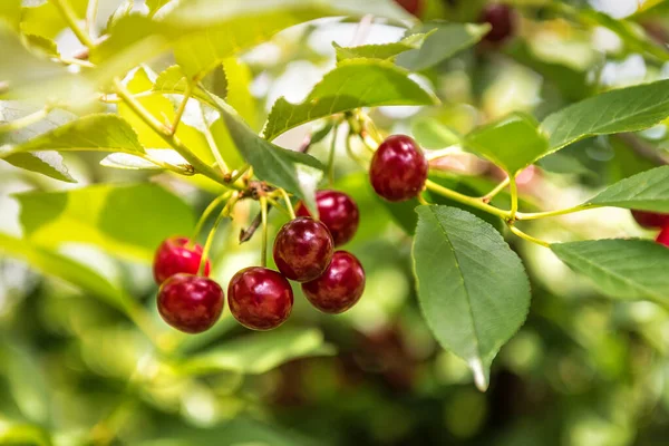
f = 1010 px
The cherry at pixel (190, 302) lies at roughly 30.6cm from the camera.
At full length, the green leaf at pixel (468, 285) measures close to 4.9cm.
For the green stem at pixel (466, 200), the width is 0.2cm.
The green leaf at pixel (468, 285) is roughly 2.9cm across.
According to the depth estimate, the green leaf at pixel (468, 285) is 27.0cm from the camera.
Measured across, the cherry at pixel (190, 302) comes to 2.0cm.
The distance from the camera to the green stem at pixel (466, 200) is 30.6cm.
